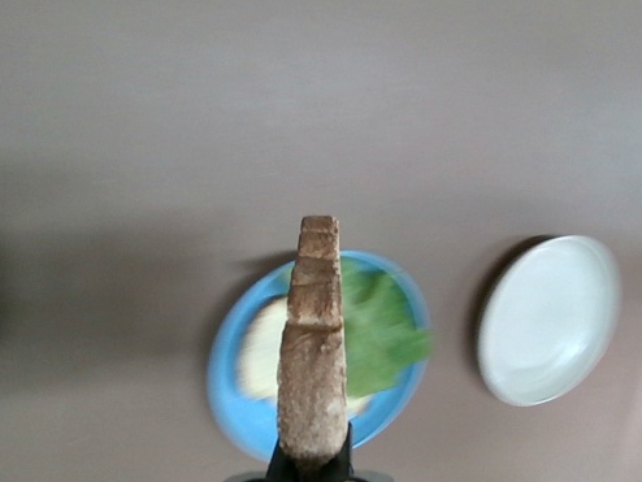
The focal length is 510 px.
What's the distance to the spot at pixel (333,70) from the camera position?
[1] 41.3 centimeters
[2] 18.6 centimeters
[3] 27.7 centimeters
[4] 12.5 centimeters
[1] 41.3 centimeters
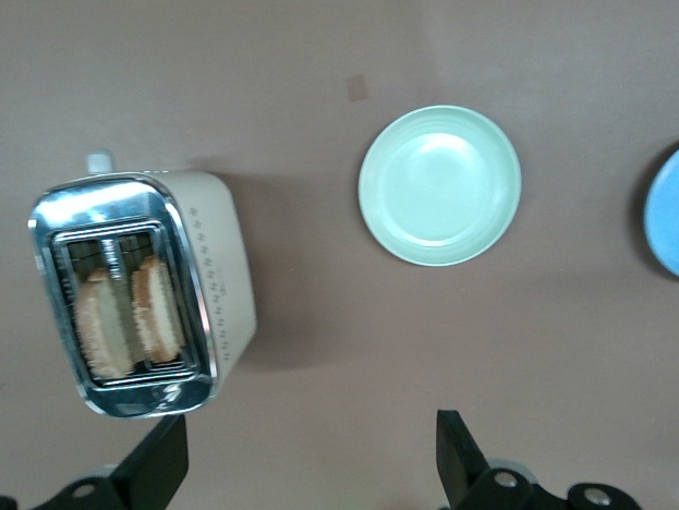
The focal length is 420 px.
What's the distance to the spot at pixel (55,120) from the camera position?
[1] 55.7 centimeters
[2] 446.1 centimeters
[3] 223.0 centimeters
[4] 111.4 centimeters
[1] 55.7 centimeters
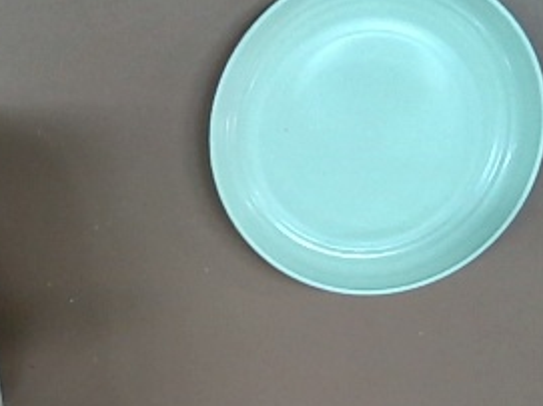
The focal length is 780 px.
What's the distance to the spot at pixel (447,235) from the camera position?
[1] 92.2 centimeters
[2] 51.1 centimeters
[2] 51.1 centimeters
